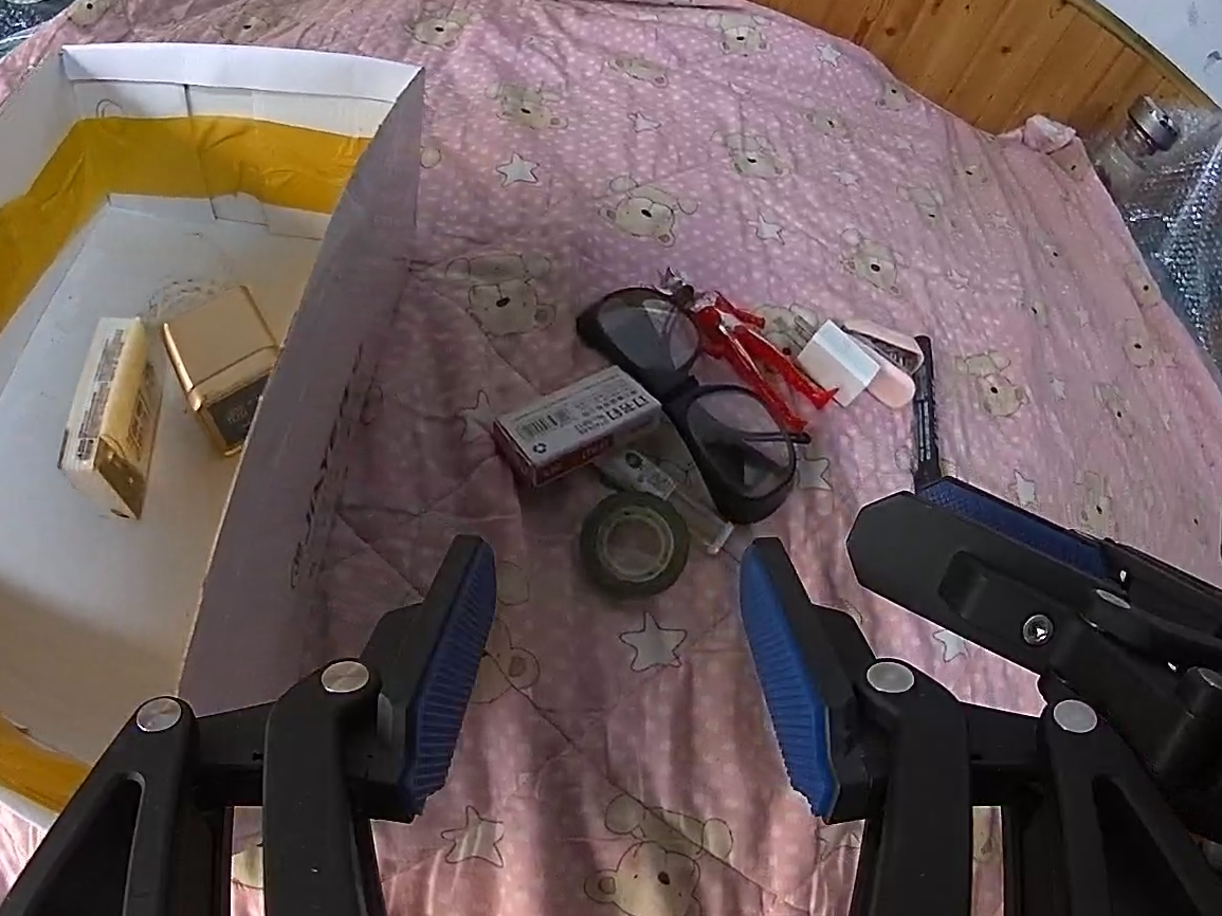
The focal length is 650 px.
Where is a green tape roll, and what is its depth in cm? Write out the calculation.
Pixel: (636, 543)
Opposite edges: (579, 544), (689, 544)
Apparent span = 689 - 579 = 110 px
Physical span ≈ 4.9 cm
Depth = focal length × physical span / apparent span = 650 × 4.9 / 110 = 29.0 cm
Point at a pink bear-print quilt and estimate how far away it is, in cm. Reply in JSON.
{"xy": [618, 867], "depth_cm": 20.6}
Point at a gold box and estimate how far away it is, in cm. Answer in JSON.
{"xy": [224, 351], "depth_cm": 24.0}
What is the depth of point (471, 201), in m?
0.381
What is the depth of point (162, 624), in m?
0.214
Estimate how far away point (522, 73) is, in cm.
47.5
